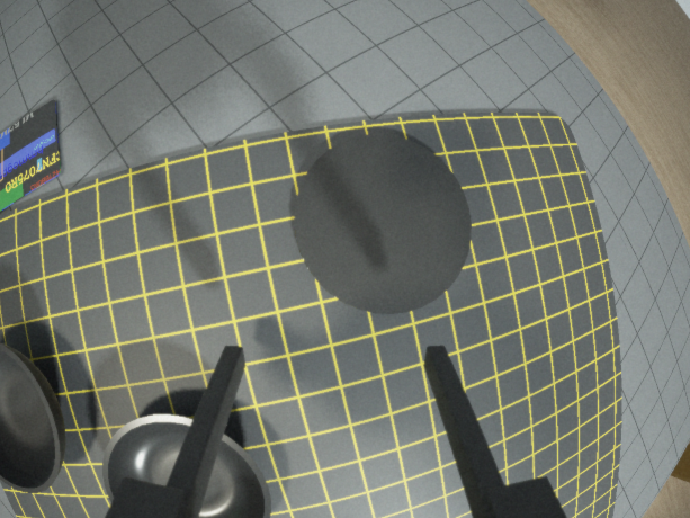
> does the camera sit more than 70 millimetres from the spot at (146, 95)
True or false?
true
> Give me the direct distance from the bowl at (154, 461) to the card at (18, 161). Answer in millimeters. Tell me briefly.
~183 millimetres
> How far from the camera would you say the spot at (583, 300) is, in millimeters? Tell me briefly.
182 millimetres or so.
